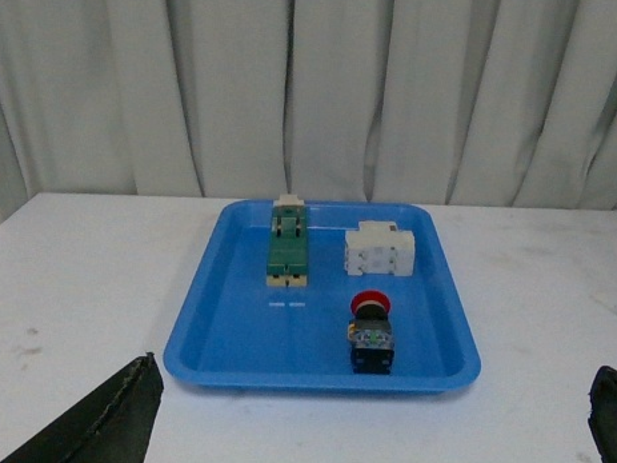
How far away does the spot at pixel (x=19, y=156) sit from the point where this was shot?
a. 72.9 centimeters
b. 112.0 centimeters
Answer: a.
How far away does the spot at pixel (x=228, y=91) sit from the point where this was shot?
a. 34.6 centimeters
b. 66.0 centimeters
Answer: b.
How far away does the spot at pixel (x=461, y=366) sit from the point where this was shot?
a. 28.4 centimeters
b. 43.5 centimeters
Answer: b.
How far away does the spot at pixel (x=204, y=90) sit from the point where this was shot?
a. 65.9 centimeters
b. 44.6 centimeters
Answer: a.
How far away does the spot at pixel (x=471, y=356) sit from the point where this was shot?
a. 66.9 centimeters
b. 101.7 centimeters
c. 28.9 centimeters
d. 44.0 centimeters
Answer: d.
How far away does the spot at pixel (x=535, y=80) sit from the point where this was shot?
a. 64.4 centimeters
b. 106.5 centimeters
Answer: a.
the depth at the spot at pixel (x=528, y=143)?
a. 46.3 centimeters
b. 31.0 centimeters
c. 20.8 centimeters
d. 69.2 centimeters
Answer: d.
